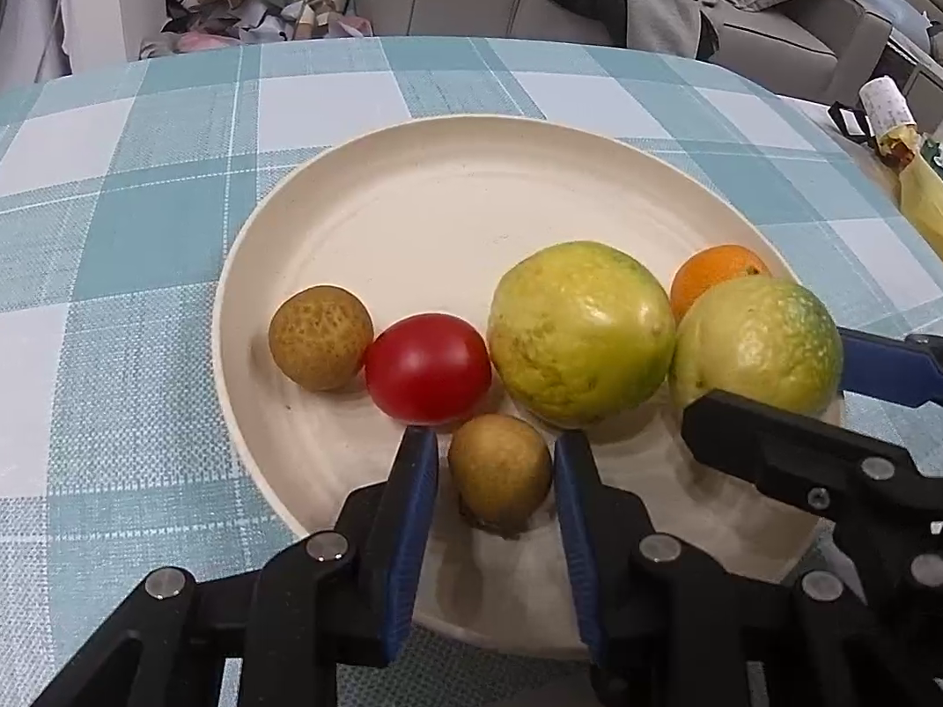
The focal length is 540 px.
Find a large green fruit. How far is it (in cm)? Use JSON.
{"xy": [763, 343], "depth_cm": 15.0}
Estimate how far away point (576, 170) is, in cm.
26.2
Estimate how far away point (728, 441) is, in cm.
12.9
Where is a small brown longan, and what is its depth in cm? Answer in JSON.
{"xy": [499, 474], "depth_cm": 13.4}
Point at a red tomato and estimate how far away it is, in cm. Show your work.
Pixel: (428, 368)
Opposite edges: (368, 391), (487, 351)
Span in pixels = √((487 - 368)² + (391 - 351)²) = 126 px
Physical span ≈ 3.7 cm
Depth = focal length × physical span / span in pixels = 540 × 3.7 / 126 = 15.9 cm
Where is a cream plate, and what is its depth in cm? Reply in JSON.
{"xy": [424, 192], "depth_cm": 23.7}
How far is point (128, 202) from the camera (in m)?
0.215
